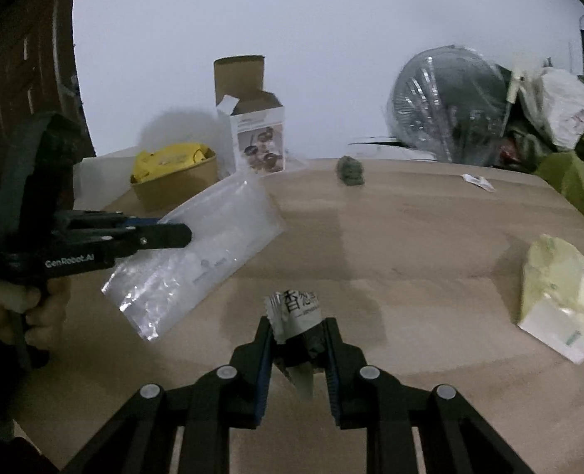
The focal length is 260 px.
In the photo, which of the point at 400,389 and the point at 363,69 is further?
the point at 363,69

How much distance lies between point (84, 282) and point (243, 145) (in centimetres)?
32.1

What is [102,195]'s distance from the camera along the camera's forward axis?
0.41 metres

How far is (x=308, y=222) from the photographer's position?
0.31m

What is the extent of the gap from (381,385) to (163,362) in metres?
0.18

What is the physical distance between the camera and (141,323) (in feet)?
0.58

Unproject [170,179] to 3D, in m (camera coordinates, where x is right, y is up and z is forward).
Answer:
(-0.198, 0.097, 0.377)

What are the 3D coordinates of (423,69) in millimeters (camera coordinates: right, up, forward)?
(358, 474, 524)

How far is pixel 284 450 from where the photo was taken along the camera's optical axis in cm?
11.4

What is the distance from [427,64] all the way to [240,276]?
72.5cm

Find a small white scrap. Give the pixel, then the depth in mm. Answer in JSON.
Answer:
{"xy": [479, 182], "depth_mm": 374}

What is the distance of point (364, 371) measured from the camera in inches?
2.90

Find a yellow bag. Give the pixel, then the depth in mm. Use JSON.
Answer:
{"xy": [168, 157], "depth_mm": 402}

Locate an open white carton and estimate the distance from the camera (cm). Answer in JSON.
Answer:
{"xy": [257, 135], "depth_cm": 38.9}

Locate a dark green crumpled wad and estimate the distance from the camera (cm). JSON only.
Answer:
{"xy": [350, 171], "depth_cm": 38.6}

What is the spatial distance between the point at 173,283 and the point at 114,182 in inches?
15.43

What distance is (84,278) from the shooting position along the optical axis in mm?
269

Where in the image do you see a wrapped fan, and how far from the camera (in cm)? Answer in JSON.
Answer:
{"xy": [450, 108], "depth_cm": 52.4}

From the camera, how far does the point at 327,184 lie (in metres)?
0.40

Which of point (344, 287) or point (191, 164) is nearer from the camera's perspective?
point (344, 287)

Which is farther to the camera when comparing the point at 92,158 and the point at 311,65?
the point at 311,65

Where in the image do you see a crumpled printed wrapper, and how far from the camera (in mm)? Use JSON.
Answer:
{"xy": [294, 311], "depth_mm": 107}

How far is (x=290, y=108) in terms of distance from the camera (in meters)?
0.66
